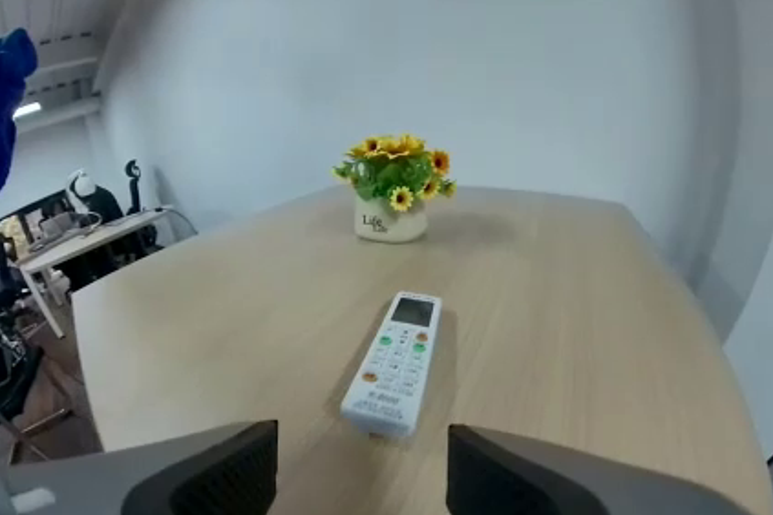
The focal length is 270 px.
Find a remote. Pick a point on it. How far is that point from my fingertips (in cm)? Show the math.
Where the fingertips would meet: pixel (353, 423), depth ≈ 10.7 cm
Remote: pixel (395, 360), depth ≈ 17.6 cm
Forward = object depth − fingertip depth = 17.6 − 10.7 = 6.9 cm
Right of the fingertips ≈ 2.3 cm
Down from the fingertips ≈ -0.9 cm
Distance = √(forward² + right² + down²) = √(6.9² + 2.3² + (-0.9)²) = 7.3 cm
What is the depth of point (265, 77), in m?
0.975
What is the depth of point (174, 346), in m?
0.234
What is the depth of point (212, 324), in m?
0.261
